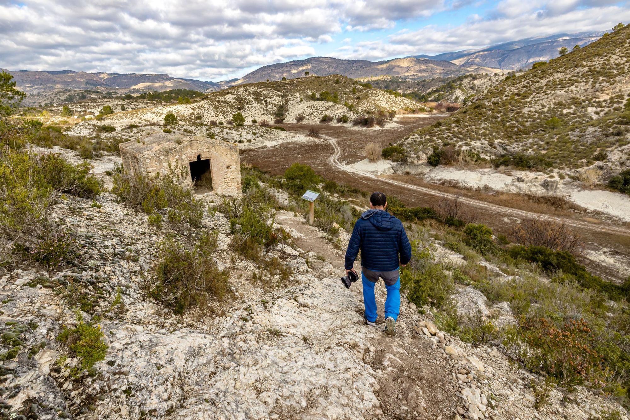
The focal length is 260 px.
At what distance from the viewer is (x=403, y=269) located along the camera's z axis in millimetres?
6816

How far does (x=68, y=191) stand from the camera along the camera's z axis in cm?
714

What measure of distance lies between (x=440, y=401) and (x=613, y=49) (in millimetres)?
42412

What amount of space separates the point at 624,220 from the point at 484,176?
7.98 metres

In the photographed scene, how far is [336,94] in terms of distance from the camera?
66.2 meters

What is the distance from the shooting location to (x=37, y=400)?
221cm

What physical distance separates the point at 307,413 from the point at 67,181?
8114 mm

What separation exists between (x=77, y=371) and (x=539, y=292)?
30.6 ft

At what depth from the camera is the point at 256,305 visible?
4.76 metres

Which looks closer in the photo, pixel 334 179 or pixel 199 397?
pixel 199 397

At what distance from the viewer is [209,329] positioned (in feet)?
13.2

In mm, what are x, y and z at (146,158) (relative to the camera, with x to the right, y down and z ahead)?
(-6439, -1960, 10031)

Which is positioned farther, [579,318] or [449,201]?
[449,201]

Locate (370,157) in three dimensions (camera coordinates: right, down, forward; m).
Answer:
(5.92, -5.54, 27.83)

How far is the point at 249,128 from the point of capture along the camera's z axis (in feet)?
135

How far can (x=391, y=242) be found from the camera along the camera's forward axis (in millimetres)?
3959

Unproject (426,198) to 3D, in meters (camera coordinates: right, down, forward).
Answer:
(8.05, -0.84, 19.05)

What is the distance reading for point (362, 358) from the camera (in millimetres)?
3676

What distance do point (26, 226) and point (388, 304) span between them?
225 inches

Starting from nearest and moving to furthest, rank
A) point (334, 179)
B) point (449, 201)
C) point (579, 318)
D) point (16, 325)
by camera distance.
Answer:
point (16, 325), point (579, 318), point (449, 201), point (334, 179)

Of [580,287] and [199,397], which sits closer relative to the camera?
[199,397]

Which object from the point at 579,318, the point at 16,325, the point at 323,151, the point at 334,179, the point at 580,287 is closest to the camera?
the point at 16,325

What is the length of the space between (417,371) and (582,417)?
1.91 m
